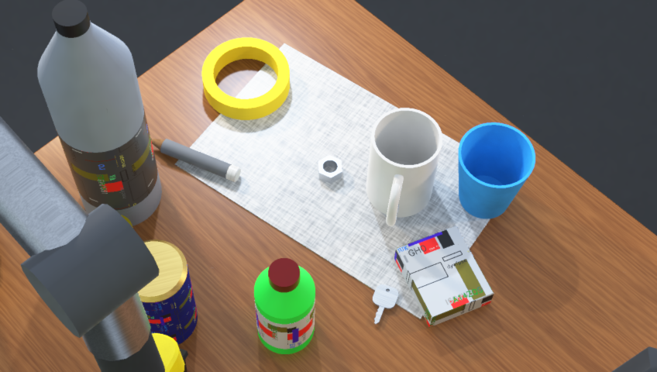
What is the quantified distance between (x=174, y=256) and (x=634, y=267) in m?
0.499

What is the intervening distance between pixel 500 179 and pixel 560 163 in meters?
0.079

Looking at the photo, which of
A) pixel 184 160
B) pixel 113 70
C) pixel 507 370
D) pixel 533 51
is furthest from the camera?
pixel 533 51

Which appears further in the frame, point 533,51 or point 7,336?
point 533,51

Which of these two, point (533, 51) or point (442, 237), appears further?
point (533, 51)

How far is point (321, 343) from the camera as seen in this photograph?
1093 mm

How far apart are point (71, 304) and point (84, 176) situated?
0.452 m

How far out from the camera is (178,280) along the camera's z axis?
0.992m

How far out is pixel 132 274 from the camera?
65.4 cm

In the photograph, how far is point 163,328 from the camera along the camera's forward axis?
3.407 feet

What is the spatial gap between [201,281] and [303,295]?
0.163 metres

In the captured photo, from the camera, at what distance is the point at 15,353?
3.545 feet

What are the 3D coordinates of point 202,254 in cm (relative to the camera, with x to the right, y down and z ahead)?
(-13.6, 7.4, 114.2)

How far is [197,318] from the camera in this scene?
109.6 cm

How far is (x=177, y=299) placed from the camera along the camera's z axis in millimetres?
1002

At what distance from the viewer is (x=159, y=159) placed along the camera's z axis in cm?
120.2

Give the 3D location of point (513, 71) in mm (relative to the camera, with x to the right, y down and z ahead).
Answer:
(384, -237, 2195)
